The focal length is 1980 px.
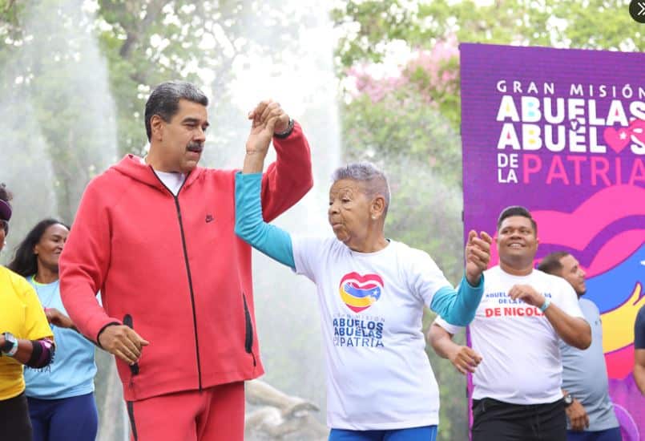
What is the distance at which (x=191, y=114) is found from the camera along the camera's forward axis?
7.20m

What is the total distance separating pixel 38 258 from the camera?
11.0 m

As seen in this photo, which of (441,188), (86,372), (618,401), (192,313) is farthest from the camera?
(441,188)

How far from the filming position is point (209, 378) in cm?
682

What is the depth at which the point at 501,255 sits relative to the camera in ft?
34.2

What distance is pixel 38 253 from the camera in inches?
432

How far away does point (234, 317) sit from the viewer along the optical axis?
23.1ft

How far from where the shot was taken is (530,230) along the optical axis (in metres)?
10.4

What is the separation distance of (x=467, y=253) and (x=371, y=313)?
847 millimetres

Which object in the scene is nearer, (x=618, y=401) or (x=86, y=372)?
(x=86, y=372)

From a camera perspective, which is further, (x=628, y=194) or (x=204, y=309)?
(x=628, y=194)

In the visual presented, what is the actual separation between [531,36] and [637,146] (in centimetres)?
1120

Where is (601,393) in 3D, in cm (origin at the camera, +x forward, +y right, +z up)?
(1172, 165, -102)

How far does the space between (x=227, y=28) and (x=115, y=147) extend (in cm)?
210

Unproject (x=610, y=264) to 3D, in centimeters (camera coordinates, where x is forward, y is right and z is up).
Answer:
(1364, 198, -30)

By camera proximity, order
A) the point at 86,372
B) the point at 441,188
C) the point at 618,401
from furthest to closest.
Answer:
1. the point at 441,188
2. the point at 618,401
3. the point at 86,372

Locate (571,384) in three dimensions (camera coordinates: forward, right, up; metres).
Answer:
(11.68, 1.47, -0.97)

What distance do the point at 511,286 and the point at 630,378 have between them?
3.70 meters

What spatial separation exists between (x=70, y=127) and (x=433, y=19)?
734cm

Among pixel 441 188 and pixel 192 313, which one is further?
pixel 441 188

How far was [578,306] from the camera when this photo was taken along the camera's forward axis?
33.5ft

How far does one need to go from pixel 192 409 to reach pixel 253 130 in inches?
46.2

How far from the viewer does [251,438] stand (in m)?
17.1
